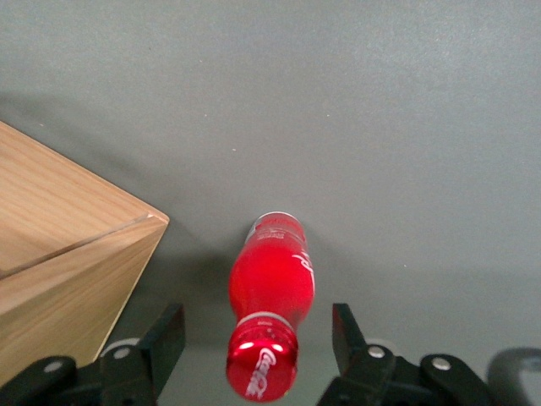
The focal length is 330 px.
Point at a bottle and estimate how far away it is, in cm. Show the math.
Pixel: (271, 279)
Edge pixels: (232, 305), (309, 308)
Apparent size = sqrt((309 - 232)**2 + (308 - 305)**2) = 77 px
Physical size ~ 4.3 cm
Depth = focal length * physical size / apparent size = 330 * 4.3 / 77 = 18.4 cm
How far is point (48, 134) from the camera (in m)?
0.292
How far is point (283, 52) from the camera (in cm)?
27.6
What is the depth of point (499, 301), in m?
0.312
